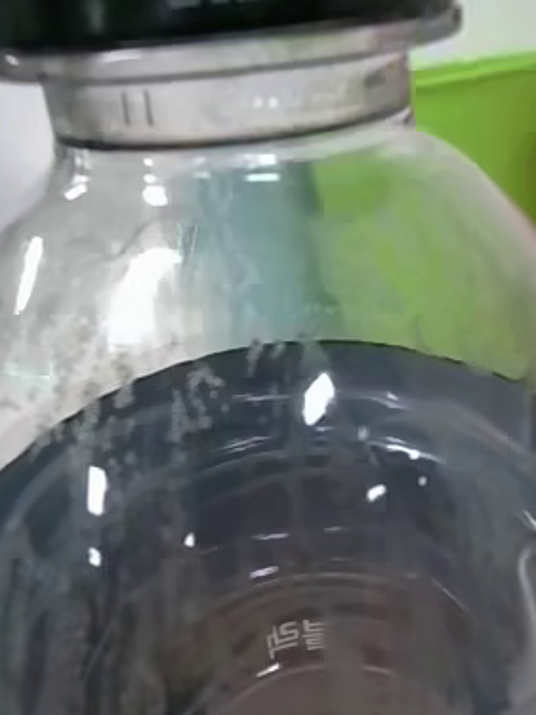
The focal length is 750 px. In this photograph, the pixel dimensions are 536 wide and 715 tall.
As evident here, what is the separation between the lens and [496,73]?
14.88 inches

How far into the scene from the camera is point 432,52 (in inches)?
22.48

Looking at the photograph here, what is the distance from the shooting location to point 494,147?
0.395 m

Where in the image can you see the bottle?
[275,592]

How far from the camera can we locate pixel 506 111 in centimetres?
38.7

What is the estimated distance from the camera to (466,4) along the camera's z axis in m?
0.538
